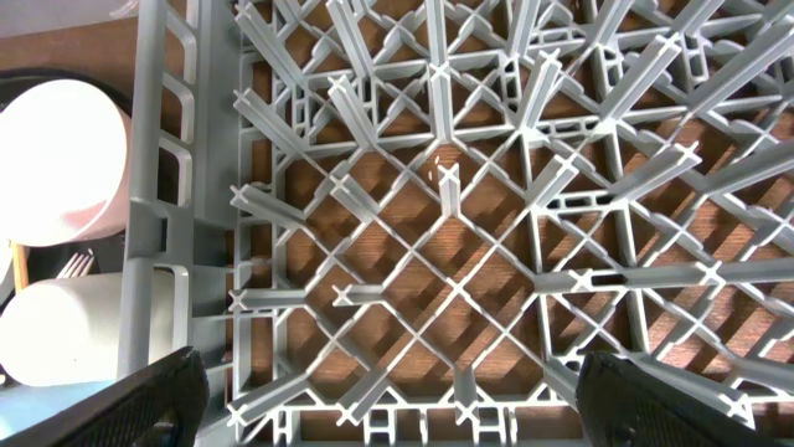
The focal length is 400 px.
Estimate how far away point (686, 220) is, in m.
0.24
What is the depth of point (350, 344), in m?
0.27
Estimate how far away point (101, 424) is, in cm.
6.2
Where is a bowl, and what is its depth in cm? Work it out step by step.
Location: (62, 162)
Edge pixels: (65, 80), (65, 242)
Span in pixels = 242 − 80 = 162 px
True span ≈ 11.8 cm
Depth = focal length × true span ÷ span in pixels = 400 × 11.8 ÷ 162 = 29.1 cm
